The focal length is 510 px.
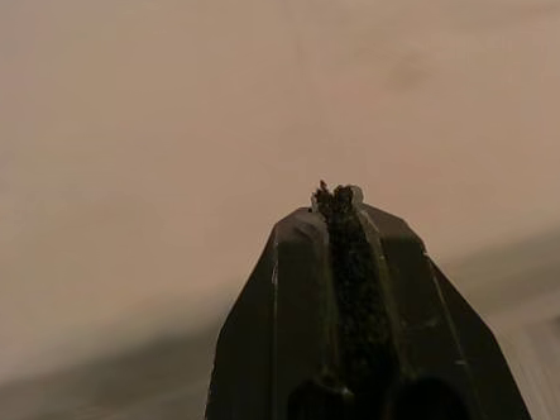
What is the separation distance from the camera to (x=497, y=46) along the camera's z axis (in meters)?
0.302

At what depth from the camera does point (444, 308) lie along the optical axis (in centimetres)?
7.0

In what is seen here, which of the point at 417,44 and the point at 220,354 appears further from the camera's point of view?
the point at 417,44

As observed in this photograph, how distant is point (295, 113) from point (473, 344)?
23.8 centimetres

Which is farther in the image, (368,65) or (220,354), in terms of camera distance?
(368,65)

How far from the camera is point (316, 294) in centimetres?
7.0

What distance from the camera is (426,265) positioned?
2.97 inches

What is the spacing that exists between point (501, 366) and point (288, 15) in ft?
0.946

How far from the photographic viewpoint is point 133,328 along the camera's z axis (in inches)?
10.33

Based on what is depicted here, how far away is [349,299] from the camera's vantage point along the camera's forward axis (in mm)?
72

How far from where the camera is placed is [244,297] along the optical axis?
0.074 m

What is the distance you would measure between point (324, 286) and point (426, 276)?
1.5cm

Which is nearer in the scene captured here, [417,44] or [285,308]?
[285,308]

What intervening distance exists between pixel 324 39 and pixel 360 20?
2.7 cm

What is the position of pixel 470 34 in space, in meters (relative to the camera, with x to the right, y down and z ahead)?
(0.116, -0.107, 0.305)

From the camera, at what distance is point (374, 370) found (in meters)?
0.065

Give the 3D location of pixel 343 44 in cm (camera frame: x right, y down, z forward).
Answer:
(3.8, -10.1, 30.6)

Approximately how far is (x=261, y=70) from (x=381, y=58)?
72 mm

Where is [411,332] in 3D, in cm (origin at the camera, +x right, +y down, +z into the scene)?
(1.6, 1.5, 6.5)

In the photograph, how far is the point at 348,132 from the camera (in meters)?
0.287
